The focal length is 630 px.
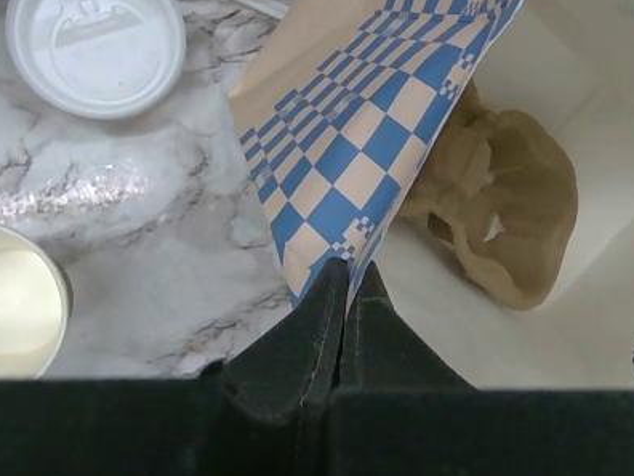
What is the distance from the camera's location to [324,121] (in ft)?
0.616

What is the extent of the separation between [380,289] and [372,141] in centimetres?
4.9

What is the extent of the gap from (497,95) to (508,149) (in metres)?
0.039

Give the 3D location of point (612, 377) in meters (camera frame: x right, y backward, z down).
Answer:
(0.189, -0.389, 0.089)

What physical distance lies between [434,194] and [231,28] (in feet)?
0.621

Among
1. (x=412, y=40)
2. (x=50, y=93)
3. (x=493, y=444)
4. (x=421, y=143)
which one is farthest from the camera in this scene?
(x=50, y=93)

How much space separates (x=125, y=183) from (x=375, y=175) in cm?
28.7

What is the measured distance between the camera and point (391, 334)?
9.8 cm

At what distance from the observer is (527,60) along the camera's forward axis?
364 millimetres

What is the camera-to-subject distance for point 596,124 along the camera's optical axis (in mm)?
390

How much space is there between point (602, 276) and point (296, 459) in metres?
0.431

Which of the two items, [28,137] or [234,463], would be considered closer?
[234,463]

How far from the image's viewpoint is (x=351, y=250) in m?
0.144

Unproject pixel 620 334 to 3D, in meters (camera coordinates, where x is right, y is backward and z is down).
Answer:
(0.200, -0.399, 0.064)

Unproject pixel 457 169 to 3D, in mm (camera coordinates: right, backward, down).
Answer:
(75, -330, -37)

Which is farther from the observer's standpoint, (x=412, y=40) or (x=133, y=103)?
(x=133, y=103)

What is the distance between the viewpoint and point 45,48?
35.7 centimetres

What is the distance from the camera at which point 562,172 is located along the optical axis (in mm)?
360

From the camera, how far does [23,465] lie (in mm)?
34

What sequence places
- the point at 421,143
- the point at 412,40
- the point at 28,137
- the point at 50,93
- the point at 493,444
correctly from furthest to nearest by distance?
1. the point at 28,137
2. the point at 50,93
3. the point at 412,40
4. the point at 421,143
5. the point at 493,444

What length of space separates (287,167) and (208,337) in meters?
0.244

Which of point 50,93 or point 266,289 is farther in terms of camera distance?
point 266,289

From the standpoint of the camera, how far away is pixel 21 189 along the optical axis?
0.391 meters
